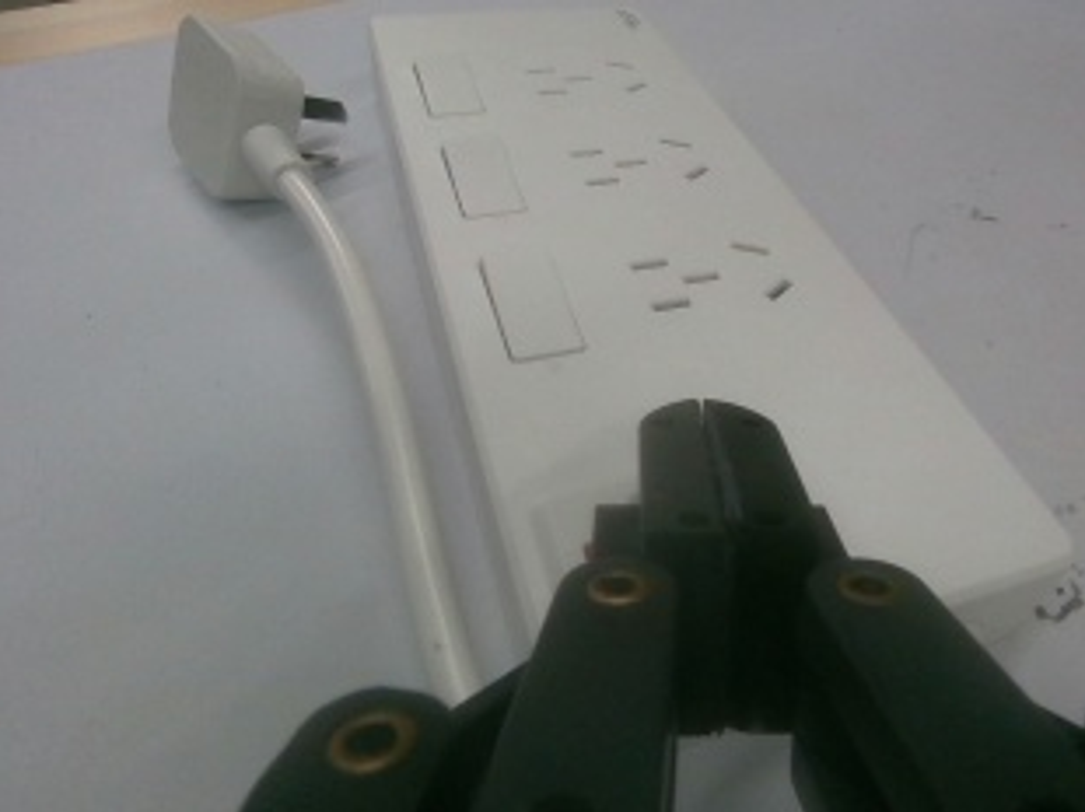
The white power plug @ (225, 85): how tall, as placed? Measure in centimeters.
3.6
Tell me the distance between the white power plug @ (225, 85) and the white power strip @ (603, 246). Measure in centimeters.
10.2
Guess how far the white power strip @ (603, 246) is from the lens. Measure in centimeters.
15.9
